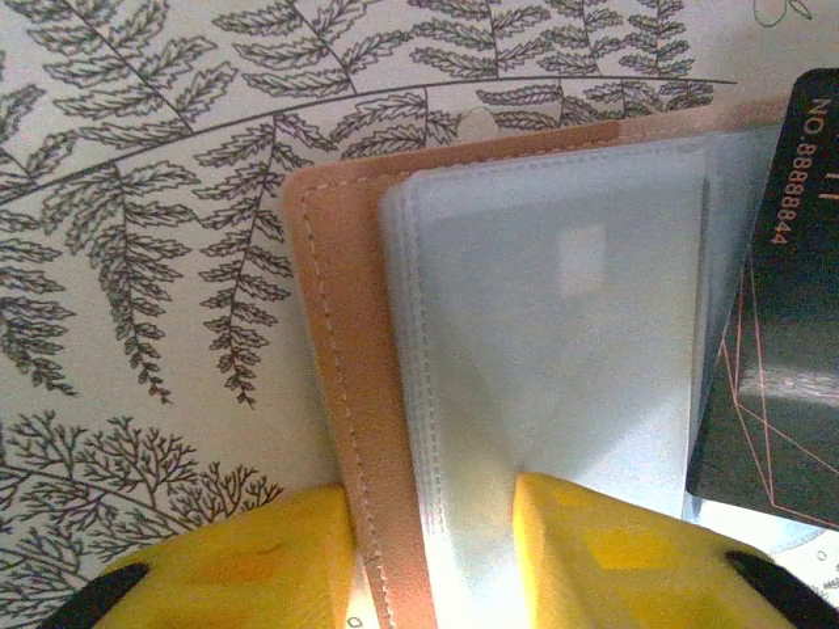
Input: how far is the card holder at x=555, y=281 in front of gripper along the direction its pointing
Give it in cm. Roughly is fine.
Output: 1 centimetre
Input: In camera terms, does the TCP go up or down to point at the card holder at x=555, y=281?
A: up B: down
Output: A: up
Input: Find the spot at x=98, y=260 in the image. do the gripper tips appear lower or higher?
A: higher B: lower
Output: B: lower
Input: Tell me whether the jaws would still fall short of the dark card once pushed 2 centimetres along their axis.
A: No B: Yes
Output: A: No
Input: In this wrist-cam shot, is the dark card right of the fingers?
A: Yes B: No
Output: A: Yes
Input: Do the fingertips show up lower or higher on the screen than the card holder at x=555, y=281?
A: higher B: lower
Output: B: lower
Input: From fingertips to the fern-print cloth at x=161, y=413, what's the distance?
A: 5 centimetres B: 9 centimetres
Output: A: 5 centimetres
